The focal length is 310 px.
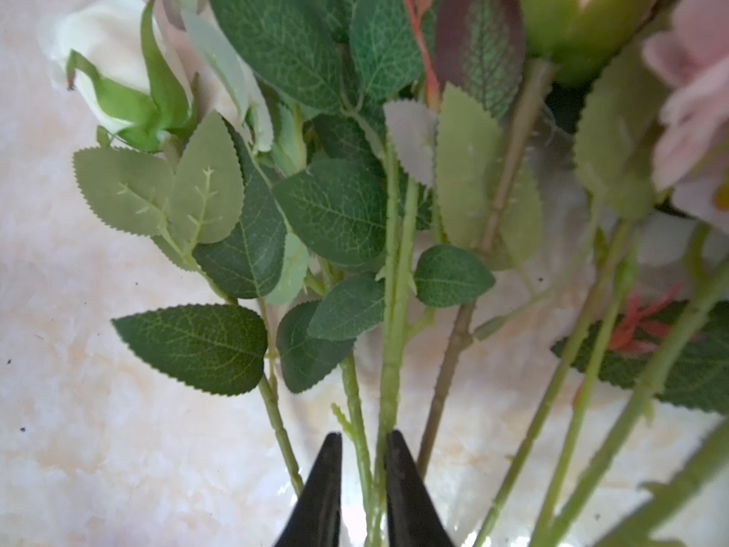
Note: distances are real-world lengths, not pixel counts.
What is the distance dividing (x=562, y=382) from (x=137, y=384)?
7.84 inches

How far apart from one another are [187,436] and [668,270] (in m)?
0.213

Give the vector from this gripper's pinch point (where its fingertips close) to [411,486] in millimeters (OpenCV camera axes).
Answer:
(13, -5, -23)

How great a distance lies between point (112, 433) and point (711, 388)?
0.253m

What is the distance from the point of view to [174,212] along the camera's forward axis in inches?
4.83

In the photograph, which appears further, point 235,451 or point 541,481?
point 235,451

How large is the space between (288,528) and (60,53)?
173 millimetres

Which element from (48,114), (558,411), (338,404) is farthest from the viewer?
(48,114)

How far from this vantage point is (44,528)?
0.584 feet

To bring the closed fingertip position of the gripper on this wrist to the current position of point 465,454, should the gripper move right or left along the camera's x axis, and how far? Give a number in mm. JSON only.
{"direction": "right", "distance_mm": 41}

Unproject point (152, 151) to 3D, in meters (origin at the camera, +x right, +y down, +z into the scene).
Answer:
(-0.093, -0.050, 0.133)

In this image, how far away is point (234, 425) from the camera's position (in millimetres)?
146

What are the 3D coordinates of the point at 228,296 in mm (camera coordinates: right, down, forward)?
(-55, 9, 123)

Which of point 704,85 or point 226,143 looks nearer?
point 704,85

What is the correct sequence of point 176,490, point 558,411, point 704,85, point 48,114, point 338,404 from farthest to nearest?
point 48,114
point 176,490
point 338,404
point 558,411
point 704,85

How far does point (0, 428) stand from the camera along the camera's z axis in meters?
0.189

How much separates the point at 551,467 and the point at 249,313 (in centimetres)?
12.5

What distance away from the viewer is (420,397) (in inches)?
4.88

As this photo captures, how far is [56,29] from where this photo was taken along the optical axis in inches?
4.74

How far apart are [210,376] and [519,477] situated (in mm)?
118

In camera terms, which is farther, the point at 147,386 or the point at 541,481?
the point at 147,386

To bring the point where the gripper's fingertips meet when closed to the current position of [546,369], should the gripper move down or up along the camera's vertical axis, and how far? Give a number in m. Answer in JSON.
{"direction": "up", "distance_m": 0.018}

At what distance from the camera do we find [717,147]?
2.33 inches

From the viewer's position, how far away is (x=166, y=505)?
0.156m

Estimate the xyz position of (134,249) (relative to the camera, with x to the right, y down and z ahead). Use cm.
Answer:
(-12.3, -1.2, 16.3)

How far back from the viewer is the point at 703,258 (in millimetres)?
101

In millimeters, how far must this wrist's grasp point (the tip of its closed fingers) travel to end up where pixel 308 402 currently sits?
48
